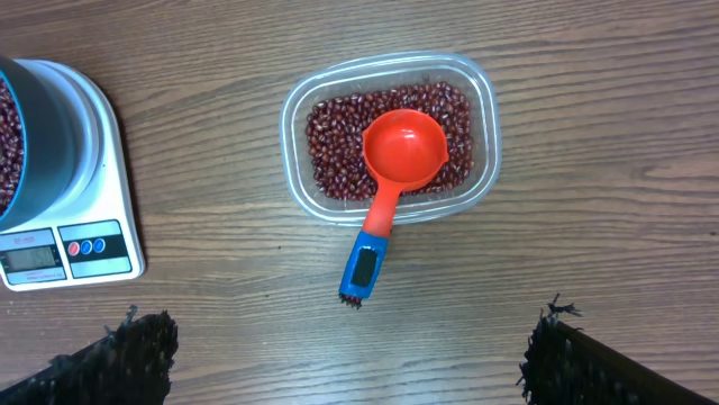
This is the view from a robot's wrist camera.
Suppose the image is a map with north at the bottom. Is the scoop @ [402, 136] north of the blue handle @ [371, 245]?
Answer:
no
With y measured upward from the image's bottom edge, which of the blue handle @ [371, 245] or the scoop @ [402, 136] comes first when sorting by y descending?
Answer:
the scoop
